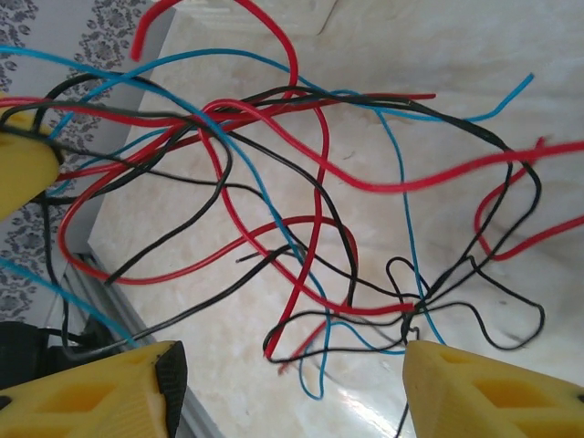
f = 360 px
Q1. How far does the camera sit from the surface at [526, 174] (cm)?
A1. 18.0cm or so.

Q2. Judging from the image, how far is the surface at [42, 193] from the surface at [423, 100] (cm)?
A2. Around 21.6cm, point to point.

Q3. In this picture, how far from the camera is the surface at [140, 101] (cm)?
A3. Looks like 67.8cm.

